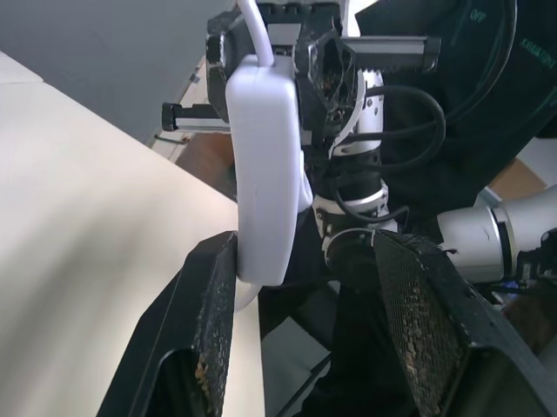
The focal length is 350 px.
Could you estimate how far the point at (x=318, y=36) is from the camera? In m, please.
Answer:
I'd say 0.082 m.
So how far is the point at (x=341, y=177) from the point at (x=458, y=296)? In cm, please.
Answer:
That's roughly 21.7 cm.
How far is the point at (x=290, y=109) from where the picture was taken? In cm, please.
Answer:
I'd say 6.9 cm.
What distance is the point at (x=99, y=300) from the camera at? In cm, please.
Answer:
Roughly 26.7 cm from the viewpoint.
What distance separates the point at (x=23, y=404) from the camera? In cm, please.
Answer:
The depth is 18.3 cm.
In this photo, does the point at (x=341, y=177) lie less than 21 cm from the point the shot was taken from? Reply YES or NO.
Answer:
NO
